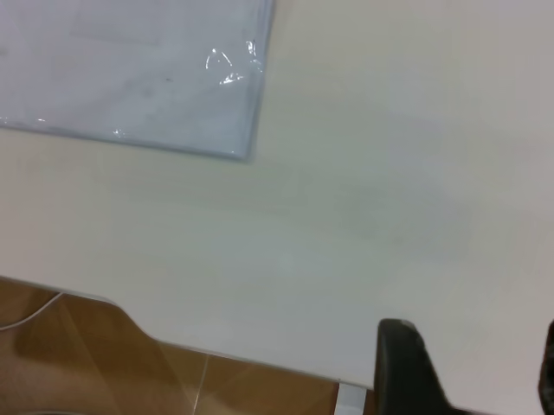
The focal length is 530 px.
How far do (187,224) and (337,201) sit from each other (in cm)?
13.9

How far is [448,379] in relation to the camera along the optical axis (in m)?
0.433

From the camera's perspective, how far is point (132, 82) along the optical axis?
52.9 cm

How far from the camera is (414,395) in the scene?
9.0cm

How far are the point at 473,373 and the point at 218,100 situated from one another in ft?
1.110

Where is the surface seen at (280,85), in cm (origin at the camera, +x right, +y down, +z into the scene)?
(0.8, -12.8, 53.0)

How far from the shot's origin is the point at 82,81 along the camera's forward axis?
0.530m

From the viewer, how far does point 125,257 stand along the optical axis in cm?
46.9

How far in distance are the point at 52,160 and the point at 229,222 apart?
0.596 ft

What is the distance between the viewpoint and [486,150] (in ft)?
1.661

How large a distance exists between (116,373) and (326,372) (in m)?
1.053

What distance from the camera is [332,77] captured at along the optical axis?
0.533 metres

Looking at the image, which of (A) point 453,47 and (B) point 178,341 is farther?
(A) point 453,47

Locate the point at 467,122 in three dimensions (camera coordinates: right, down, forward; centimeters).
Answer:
(19.0, -8.8, 51.7)

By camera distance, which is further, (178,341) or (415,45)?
(415,45)

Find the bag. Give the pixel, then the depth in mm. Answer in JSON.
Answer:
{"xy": [131, 70], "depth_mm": 534}

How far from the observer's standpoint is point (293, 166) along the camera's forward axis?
1.640 feet
